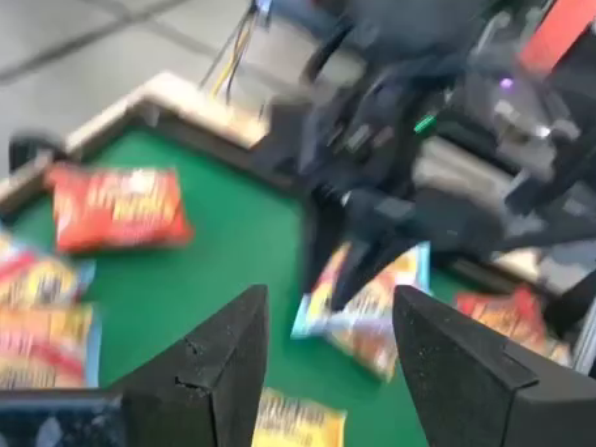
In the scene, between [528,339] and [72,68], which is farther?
[72,68]

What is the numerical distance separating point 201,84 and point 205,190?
7.059 feet

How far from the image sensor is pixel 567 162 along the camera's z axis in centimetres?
146.8

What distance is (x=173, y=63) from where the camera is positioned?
8.555 feet

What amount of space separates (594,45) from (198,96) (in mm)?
5326

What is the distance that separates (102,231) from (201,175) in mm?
199

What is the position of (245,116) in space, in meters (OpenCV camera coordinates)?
(-0.096, -0.191, 0.764)

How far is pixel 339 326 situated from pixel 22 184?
39.1cm

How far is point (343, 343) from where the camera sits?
478mm

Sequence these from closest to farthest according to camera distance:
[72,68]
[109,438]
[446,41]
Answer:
[109,438] < [446,41] < [72,68]

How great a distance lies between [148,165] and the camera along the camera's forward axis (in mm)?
589

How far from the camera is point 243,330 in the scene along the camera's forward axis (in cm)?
7.8

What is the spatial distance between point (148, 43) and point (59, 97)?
2.850 feet

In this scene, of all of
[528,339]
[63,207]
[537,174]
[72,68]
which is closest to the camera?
[63,207]

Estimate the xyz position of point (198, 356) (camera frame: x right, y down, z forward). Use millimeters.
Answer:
(-16, 21, 68)

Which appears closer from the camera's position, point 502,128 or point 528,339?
point 528,339

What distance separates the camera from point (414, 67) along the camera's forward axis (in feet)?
0.81

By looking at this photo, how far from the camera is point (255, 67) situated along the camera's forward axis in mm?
2947

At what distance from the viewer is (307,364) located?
1.512ft

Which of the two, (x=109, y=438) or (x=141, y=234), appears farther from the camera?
(x=141, y=234)

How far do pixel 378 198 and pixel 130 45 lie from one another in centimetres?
276.5

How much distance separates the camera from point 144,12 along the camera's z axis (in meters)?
2.95

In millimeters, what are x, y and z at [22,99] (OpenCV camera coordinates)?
(-1254, -562, 1904)
